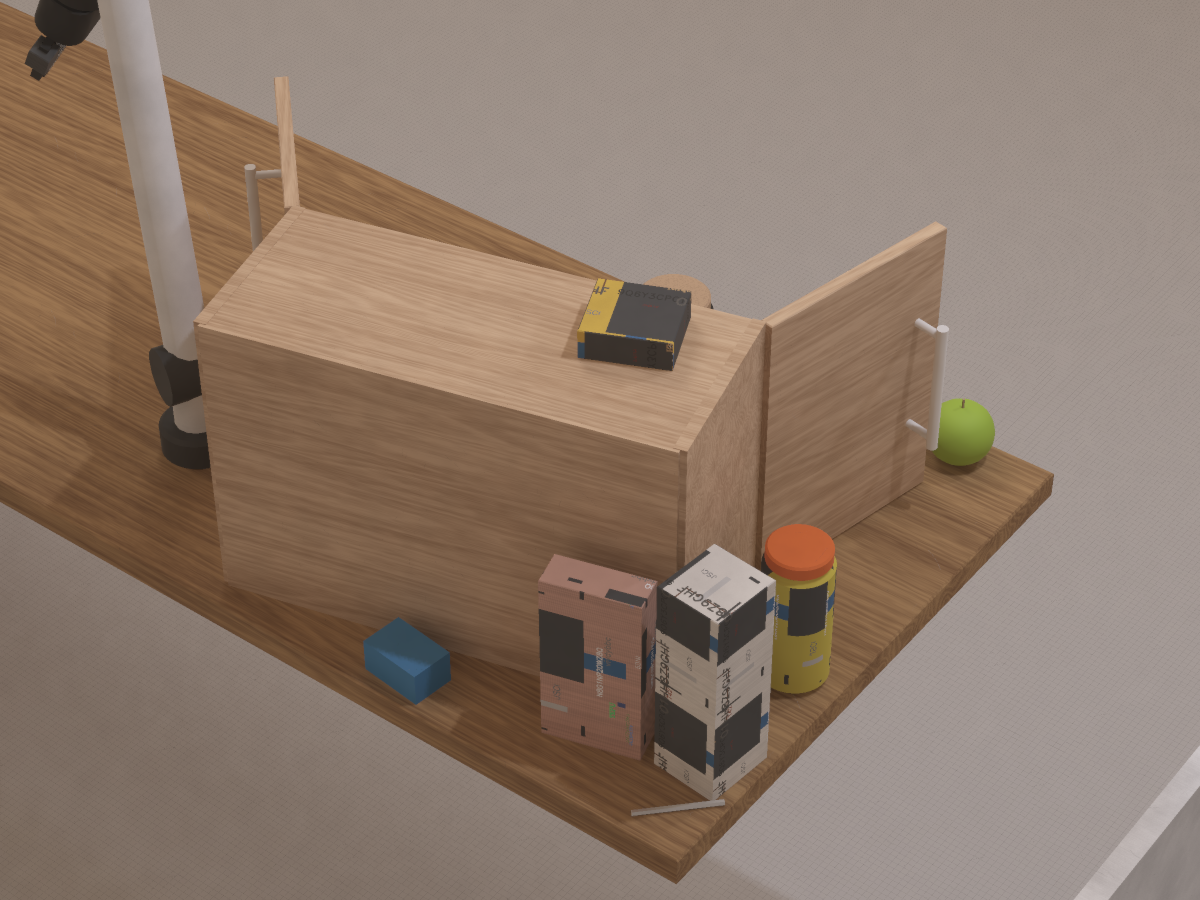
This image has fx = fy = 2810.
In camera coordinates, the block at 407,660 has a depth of 2.44 metres.
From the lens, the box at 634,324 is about 2.33 metres away.
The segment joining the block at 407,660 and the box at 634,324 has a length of 0.37 metres.
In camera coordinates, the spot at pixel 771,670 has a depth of 2.44 metres.
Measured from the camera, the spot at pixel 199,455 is 2.67 metres away.
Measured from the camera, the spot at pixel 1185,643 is 3.70 metres away.
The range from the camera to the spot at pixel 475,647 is 2.48 metres.
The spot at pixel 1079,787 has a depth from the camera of 3.50 metres.
